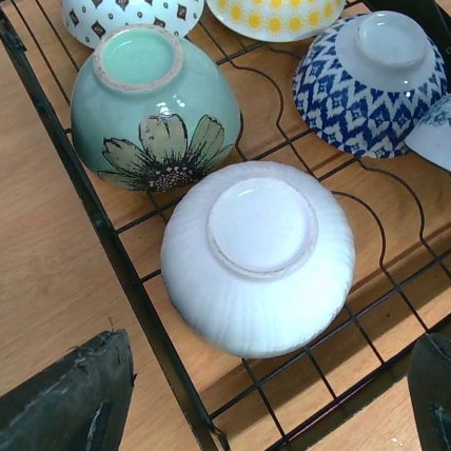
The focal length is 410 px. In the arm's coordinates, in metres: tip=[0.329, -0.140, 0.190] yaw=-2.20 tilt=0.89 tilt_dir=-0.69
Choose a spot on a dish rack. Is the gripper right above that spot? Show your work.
Dish rack: at (422, 275)
Going straight down, the gripper lands at: (251, 383)
Gap right in the picture ≈ 0.118 m
Gap up in the picture ≈ 0.072 m
Picture right, in the arm's axes = (cos(yaw), sin(yaw)) = (cos(-2.20), sin(-2.20)) = (-0.589, -0.808)
Picture up, in the arm's axes = (-sin(yaw), cos(yaw)) = (0.808, -0.589)
Move = gap right × picture right + gap up × picture up = 0.118 × (-0.589, -0.808) + 0.072 × (0.808, -0.589) = (-0.011, -0.138) m
New position = tip + move = (0.329, -0.140) + (-0.011, -0.138) = (0.318, -0.278) m
Distance to move = √((-0.011)² + (-0.138)²) = 0.138 m
Lined up (within 0.02 m)? 0.138 ≥ 0.02, so no
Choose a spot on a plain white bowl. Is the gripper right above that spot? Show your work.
Plain white bowl: at (257, 250)
Going straight down, the gripper lands at: (251, 383)
Gap right in the picture ≈ -0.001 m
Gap up in the picture ≈ 0.057 m
Picture right, in the arm's axes = (cos(yaw), sin(yaw)) = (cos(-2.20), sin(-2.20)) = (-0.589, -0.808)
Picture up, in the arm's axes = (-sin(yaw), cos(yaw)) = (0.808, -0.589)
Move = gap right × picture right + gap up × picture up = -0.001 × (-0.589, -0.808) + 0.057 × (0.808, -0.589) = (0.047, -0.033) m
New position = tip + move = (0.329, -0.140) + (0.047, -0.033) = (0.376, -0.173) m
Distance to move = √(0.047² + (-0.033)²) = 0.057 m
Lined up (within 0.02 m)? 0.057 ≥ 0.02, so no
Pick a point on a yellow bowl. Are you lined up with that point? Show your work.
Yellow bowl: at (276, 1)
Going straight down, the gripper lands at: (251, 383)
Gap right in the picture ≈ 0.011 m
Gap up in the picture ≈ 0.267 m
Picture right, in the arm's axes = (cos(yaw), sin(yaw)) = (cos(-2.20), sin(-2.20)) = (-0.589, -0.808)
Picture up, in the arm's axes = (-sin(yaw), cos(yaw)) = (0.808, -0.589)
Move = gap right × picture right + gap up × picture up = 0.011 × (-0.589, -0.808) + 0.267 × (0.808, -0.589) = (0.209, -0.166) m
New position = tip + move = (0.329, -0.140) + (0.209, -0.166) = (0.538, -0.306) m
Distance to move = √(0.209² + (-0.166)²) = 0.267 m
Lined up (within 0.02 m)? 0.267 ≥ 0.02, so no
